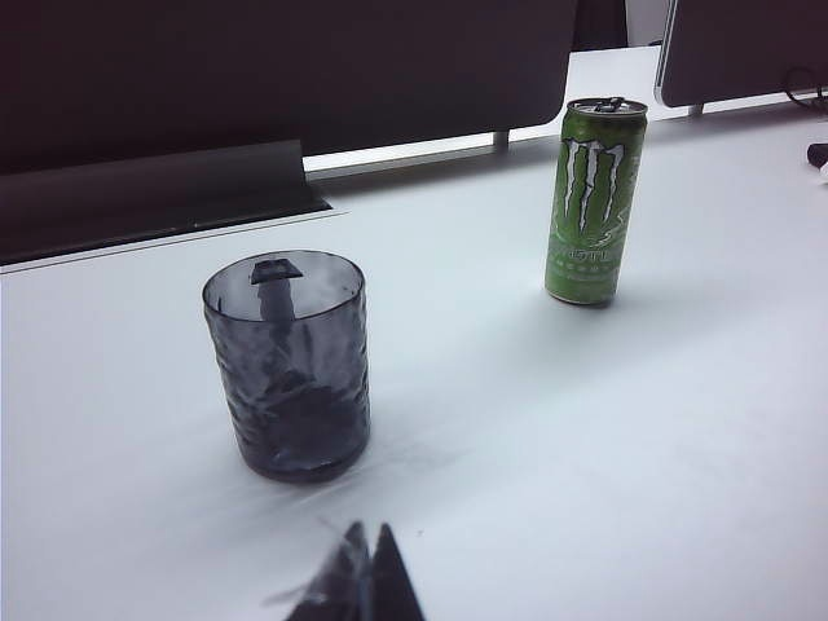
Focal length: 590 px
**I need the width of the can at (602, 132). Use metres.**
0.054 metres

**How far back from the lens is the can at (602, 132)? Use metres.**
0.391 metres

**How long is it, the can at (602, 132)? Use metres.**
0.148 metres

